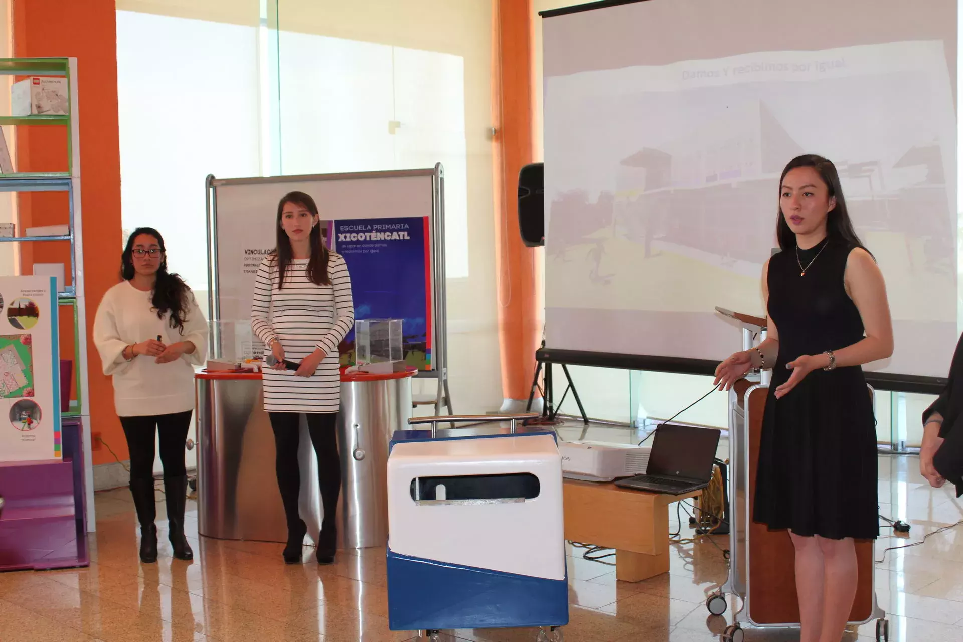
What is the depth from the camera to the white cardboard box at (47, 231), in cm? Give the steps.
Edges: (25, 232), (70, 229)
Physical size across the line of sight ≈ 21.7 cm
Size in the image = √((70 - 25)² + (232 - 229)²) = 45 px
Focal length ≈ 920 px
Depth = focal length × physical size / size in the image = 920 × 21.7 / 45 = 443.6 cm
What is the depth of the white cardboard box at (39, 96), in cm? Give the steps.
Edges: (10, 96), (68, 96)
Physical size across the line of sight ≈ 27.6 cm
Size in the image = 68 - 10 = 58 px
Depth = focal length × physical size / size in the image = 920 × 27.6 / 58 = 437.8 cm
